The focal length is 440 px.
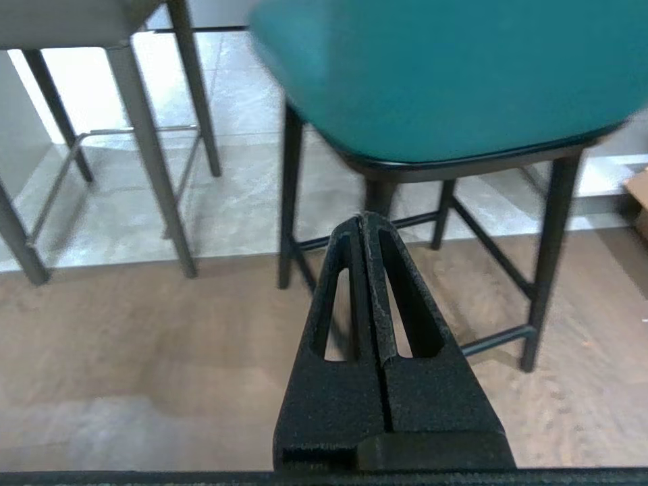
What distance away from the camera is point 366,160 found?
413 millimetres

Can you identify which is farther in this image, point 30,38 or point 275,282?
point 275,282

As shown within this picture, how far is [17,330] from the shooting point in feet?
3.026

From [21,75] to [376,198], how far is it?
138.5cm

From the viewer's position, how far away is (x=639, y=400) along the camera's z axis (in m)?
0.808

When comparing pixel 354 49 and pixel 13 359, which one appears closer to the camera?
pixel 354 49

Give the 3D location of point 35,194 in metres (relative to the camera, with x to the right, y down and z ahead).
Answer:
(-0.847, -0.142, 1.270)

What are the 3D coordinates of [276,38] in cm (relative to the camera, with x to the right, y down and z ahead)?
(-5.3, -22.6, 48.1)

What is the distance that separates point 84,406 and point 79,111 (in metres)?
1.275

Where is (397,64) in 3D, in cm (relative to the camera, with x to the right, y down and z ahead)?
(5.5, -13.4, 32.5)

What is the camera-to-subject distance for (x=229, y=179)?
4.342 feet

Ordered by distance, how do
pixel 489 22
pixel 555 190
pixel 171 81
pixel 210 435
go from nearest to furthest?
pixel 489 22
pixel 555 190
pixel 210 435
pixel 171 81

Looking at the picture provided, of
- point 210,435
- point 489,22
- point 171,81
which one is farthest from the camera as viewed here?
point 171,81

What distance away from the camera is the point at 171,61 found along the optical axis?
6.593 feet

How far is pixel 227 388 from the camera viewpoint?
0.834 meters

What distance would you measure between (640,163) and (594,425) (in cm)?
76.7

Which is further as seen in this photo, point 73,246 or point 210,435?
point 73,246

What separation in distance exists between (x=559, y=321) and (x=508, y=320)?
0.110 m

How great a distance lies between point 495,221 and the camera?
3.869 feet

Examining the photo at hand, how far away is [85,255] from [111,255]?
0.064 meters

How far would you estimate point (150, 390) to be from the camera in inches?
32.65

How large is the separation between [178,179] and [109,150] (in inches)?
12.17

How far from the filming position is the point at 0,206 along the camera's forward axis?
0.863 m
